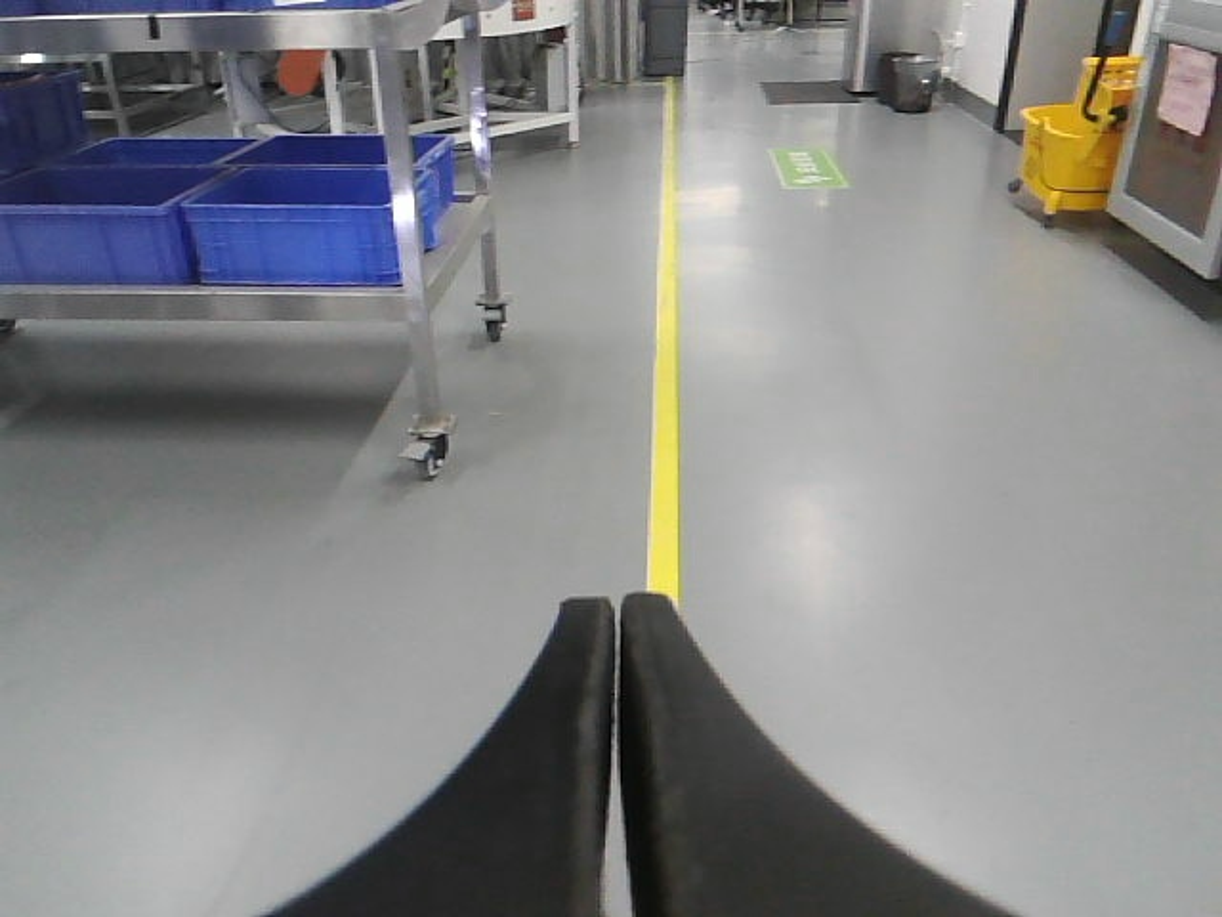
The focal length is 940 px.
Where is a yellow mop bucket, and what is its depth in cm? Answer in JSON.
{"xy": [1079, 155], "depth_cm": 328.9}
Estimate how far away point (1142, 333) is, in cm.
255.3
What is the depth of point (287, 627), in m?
1.551
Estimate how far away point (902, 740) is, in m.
1.312
